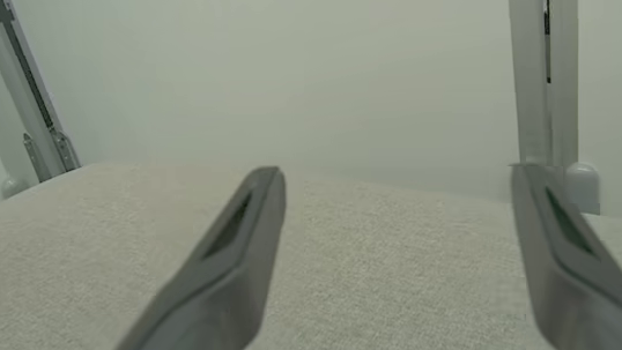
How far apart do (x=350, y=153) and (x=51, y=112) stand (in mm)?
766

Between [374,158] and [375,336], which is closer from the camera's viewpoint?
[375,336]

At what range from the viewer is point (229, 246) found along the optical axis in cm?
9.2

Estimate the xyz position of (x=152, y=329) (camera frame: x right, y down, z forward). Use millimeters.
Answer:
(-20, 20, 78)

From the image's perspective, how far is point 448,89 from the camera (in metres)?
0.727

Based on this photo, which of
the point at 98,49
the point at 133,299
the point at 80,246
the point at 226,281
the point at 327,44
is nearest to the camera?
the point at 226,281

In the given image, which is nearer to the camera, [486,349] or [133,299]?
[486,349]

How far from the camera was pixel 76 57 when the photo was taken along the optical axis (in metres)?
1.153

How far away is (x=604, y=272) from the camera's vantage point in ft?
0.262

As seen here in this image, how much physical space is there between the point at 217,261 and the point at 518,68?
64.7cm

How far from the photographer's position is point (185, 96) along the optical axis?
103.0 centimetres

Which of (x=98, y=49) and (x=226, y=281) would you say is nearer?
(x=226, y=281)

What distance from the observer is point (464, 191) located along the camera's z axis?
78.9 centimetres

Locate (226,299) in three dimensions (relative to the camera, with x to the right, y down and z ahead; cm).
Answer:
(-1.2, 1.8, 8.5)

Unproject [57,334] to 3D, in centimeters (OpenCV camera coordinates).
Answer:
(-15.2, 9.6, 36.9)

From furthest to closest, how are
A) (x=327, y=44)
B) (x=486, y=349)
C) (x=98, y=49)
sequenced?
(x=98, y=49)
(x=327, y=44)
(x=486, y=349)

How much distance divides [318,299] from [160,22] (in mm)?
763

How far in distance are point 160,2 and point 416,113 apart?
47.9cm

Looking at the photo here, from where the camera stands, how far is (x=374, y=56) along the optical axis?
77.0cm

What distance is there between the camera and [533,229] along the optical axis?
0.303 ft

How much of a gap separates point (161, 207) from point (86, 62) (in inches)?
29.52

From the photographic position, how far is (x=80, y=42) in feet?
3.696

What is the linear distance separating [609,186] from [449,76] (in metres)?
0.242
